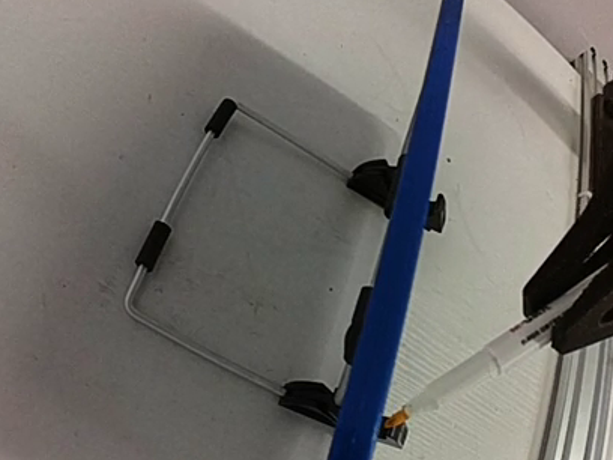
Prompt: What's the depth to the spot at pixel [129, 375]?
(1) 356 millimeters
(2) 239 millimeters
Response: (2)

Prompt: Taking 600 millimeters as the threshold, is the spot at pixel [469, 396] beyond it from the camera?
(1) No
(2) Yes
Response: (1)

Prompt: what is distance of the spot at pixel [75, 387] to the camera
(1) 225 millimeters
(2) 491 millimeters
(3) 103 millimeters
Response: (1)

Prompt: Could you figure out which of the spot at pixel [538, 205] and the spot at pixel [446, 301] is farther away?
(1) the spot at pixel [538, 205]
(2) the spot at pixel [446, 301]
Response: (1)

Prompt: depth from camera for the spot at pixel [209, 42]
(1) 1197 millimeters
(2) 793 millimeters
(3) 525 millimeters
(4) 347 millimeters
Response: (4)

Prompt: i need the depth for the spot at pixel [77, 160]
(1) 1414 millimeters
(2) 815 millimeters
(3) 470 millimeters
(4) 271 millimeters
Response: (4)

